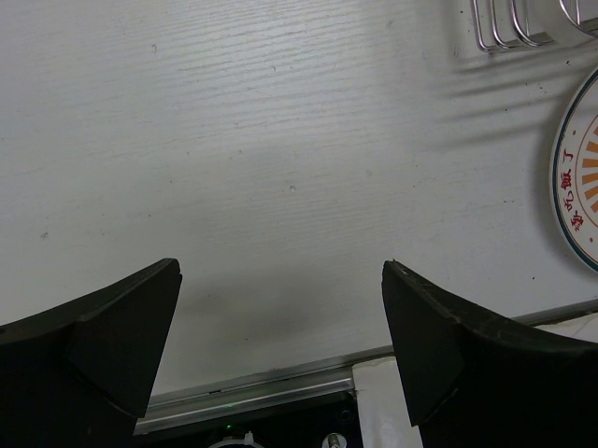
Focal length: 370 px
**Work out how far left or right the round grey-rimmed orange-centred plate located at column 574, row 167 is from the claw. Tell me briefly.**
205 mm to the right, roughly.

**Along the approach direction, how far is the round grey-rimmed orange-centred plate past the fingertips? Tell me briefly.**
Around 116 mm to go.

